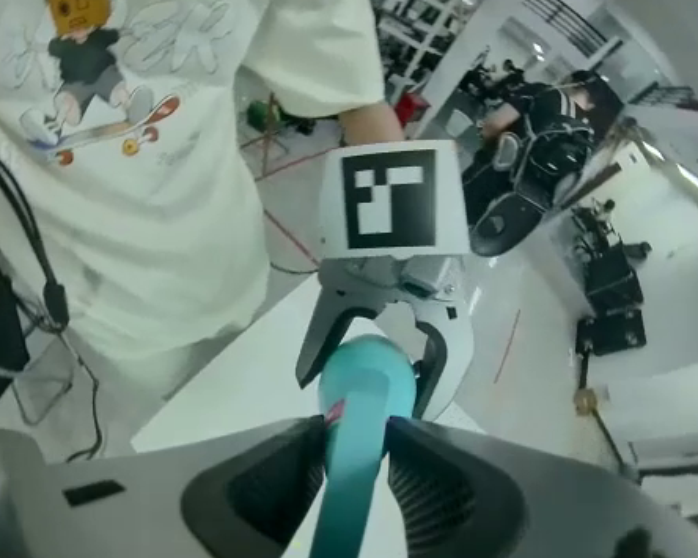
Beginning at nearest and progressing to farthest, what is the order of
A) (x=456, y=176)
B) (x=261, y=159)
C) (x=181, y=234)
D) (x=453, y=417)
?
(x=456, y=176)
(x=181, y=234)
(x=453, y=417)
(x=261, y=159)

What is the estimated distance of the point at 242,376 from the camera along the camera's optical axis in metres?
0.457

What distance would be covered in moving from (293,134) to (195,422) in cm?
226.4

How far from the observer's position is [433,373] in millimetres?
157

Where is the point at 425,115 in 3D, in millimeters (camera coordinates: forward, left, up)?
(2285, -810, 1804)

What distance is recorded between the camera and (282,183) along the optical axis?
1706mm

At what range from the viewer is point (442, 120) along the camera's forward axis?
2.656m

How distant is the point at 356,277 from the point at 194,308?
286 millimetres

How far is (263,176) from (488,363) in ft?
7.497

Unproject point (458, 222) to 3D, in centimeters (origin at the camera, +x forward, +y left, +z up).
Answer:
(11.6, -5.7, 3.0)

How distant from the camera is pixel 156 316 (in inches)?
10.50

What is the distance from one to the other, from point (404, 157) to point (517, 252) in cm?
312.4

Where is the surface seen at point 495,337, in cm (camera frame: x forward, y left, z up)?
(182.0, -128.6, -48.9)

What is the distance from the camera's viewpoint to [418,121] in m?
2.315

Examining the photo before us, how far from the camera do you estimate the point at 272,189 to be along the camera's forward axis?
5.418ft

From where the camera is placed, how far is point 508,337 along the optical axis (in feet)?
6.153

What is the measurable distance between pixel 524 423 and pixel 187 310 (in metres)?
2.482

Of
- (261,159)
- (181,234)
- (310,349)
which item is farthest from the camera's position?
(261,159)

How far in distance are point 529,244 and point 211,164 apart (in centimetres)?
344.4

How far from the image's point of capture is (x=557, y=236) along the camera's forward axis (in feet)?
8.896

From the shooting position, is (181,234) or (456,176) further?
(181,234)

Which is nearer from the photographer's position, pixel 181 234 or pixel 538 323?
pixel 181 234

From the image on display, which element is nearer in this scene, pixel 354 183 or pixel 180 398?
pixel 354 183
